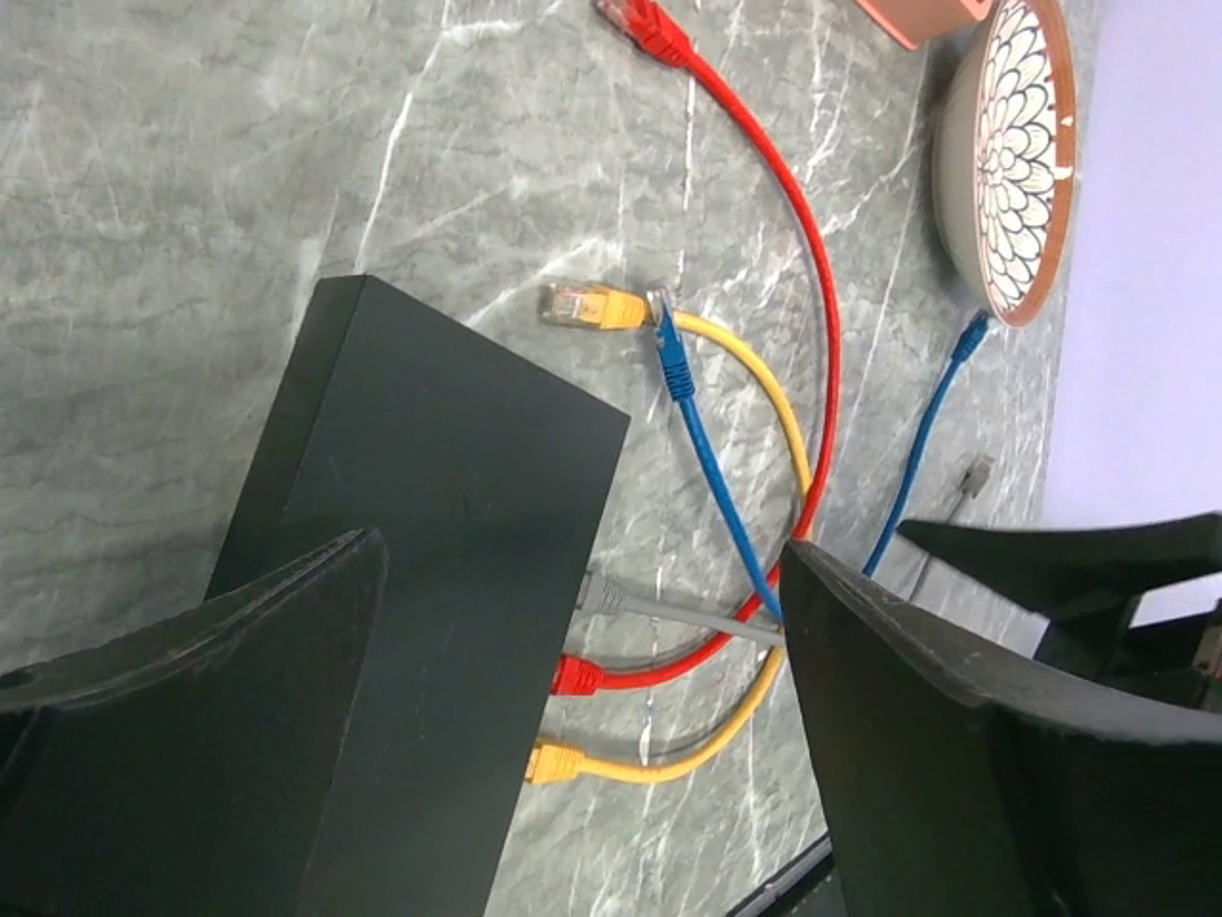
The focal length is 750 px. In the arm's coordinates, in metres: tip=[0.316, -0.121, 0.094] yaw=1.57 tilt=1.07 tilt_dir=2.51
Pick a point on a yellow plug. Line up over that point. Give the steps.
Yellow plug: pixel (600, 306)
Spot straight below the gripper: (420, 518)
Offset right in the picture ≈ 0.075 m
Offset up in the picture ≈ 0.060 m
Picture right, in the arm's axes = (cos(yaw), sin(yaw)) = (cos(1.57), sin(1.57)) = (0.001, 1.000)
Picture up, in the arm's axes = (-sin(yaw), cos(yaw)) = (-1.000, 0.001)
Move = offset right × picture right + offset up × picture up = 0.075 × (0.001, 1.000) + 0.060 × (-1.000, 0.001) = (-0.060, 0.075) m
New position = tip + move = (0.316, -0.121) + (-0.060, 0.075) = (0.256, -0.046) m
Length of the move = √((-0.060)² + 0.075²) = 0.096 m
Already lined up (within 0.02 m)? 0.096 ≥ 0.02, so no
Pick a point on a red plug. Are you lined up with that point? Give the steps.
Red plug: pixel (638, 27)
Spot straight below the gripper: (420, 518)
Offset right in the picture ≈ 0.093 m
Offset up in the picture ≈ 0.154 m
Picture right, in the arm's axes = (cos(yaw), sin(yaw)) = (cos(1.57), sin(1.57)) = (0.001, 1.000)
Picture up, in the arm's axes = (-sin(yaw), cos(yaw)) = (-1.000, 0.001)
Move = offset right × picture right + offset up × picture up = 0.093 × (0.001, 1.000) + 0.154 × (-1.000, 0.001) = (-0.154, 0.093) m
New position = tip + move = (0.316, -0.121) + (-0.154, 0.093) = (0.162, -0.028) m
Length of the move = √((-0.154)² + 0.093²) = 0.180 m
Lined up (within 0.02 m)? 0.180 ≥ 0.02, so no
